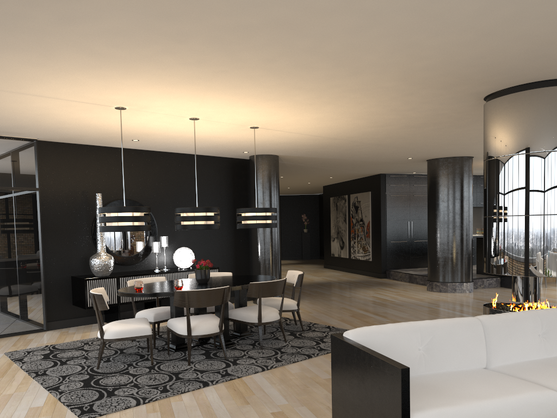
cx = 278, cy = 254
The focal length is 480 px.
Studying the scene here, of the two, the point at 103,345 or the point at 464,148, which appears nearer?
the point at 103,345

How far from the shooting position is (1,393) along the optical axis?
4291mm

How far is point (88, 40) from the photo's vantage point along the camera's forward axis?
328 cm

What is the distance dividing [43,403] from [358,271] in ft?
35.0

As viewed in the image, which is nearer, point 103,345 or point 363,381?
point 363,381

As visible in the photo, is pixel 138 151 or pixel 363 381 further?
pixel 138 151

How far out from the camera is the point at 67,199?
710 cm

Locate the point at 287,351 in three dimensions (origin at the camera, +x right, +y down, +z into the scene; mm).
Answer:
(102, 1096, 5468)

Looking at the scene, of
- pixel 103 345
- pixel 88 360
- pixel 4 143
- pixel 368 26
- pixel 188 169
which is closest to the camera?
pixel 368 26

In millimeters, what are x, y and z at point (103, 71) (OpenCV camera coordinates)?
(-1430, -1504, 3926)

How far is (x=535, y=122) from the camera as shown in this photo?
178 inches

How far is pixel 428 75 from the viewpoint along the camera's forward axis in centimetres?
424

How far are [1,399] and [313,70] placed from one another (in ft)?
12.7

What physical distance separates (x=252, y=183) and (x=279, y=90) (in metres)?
4.23

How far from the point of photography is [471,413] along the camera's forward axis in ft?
7.87

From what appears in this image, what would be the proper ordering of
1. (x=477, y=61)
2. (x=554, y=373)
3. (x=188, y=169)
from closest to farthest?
1. (x=554, y=373)
2. (x=477, y=61)
3. (x=188, y=169)

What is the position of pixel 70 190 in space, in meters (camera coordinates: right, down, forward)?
(-3.09, -0.95, 7.12)

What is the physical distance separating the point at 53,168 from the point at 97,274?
1659 mm

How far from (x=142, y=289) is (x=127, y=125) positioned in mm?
2165

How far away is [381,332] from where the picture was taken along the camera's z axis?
116 inches

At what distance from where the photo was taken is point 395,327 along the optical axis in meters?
3.00

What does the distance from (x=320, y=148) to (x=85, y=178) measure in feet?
12.5

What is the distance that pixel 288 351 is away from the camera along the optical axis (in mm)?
5433
